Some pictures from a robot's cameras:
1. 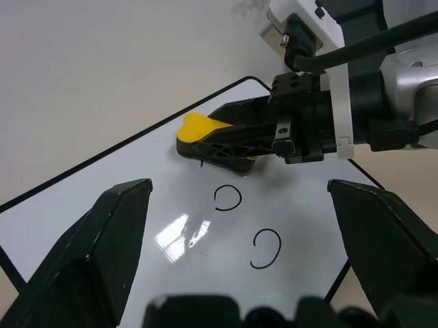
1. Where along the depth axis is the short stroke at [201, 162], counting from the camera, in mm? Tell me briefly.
Roughly 244 millimetres.
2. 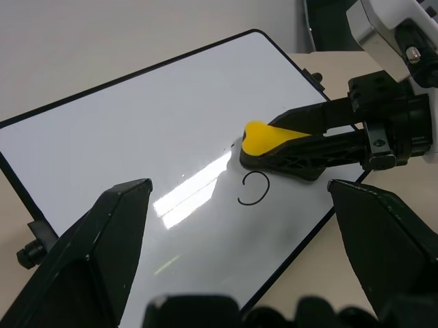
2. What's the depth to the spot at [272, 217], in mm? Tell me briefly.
Roughly 213 millimetres from the viewpoint.
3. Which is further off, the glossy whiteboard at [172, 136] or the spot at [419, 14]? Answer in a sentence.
The more distant is the glossy whiteboard at [172, 136].
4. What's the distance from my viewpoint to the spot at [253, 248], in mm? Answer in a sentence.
The camera is 199 millimetres from the spot at [253, 248].
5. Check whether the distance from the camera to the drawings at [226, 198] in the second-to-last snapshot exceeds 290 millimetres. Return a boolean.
false
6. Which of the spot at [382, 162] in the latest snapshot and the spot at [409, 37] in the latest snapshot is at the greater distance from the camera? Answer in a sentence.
It's the spot at [382, 162] in the latest snapshot.
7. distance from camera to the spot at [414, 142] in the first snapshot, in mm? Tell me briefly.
About 151 millimetres.
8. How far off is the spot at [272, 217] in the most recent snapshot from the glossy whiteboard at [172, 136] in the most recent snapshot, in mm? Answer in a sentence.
The distance is about 106 millimetres.
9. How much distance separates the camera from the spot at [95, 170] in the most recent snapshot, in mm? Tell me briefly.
Looks like 196 millimetres.
